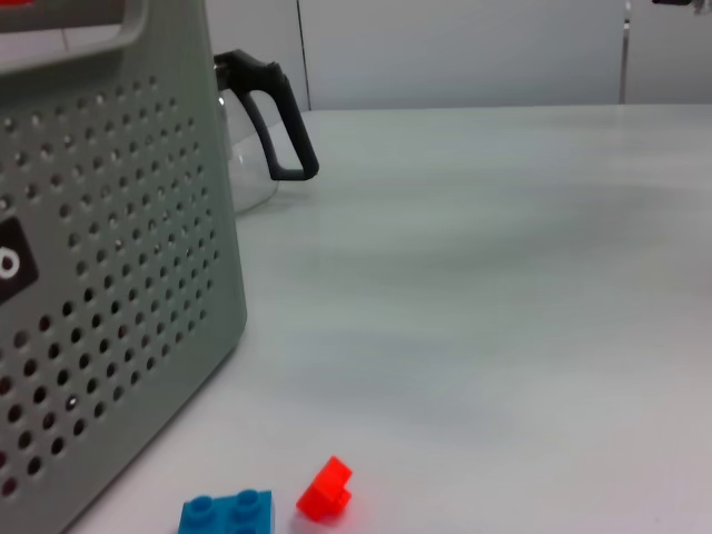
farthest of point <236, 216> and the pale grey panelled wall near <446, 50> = The pale grey panelled wall near <446, 50>.
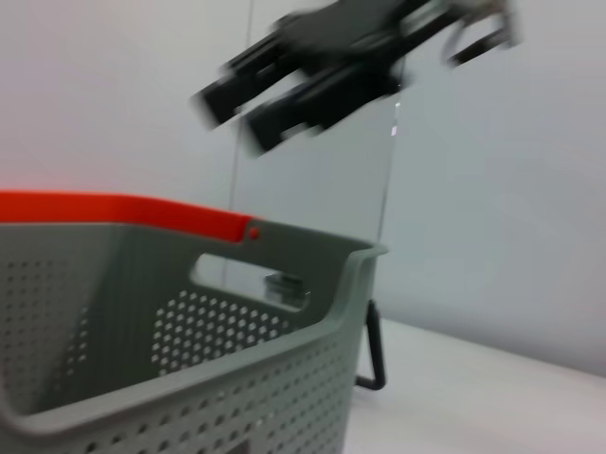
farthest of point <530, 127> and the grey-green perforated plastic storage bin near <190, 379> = Point <530, 127>.
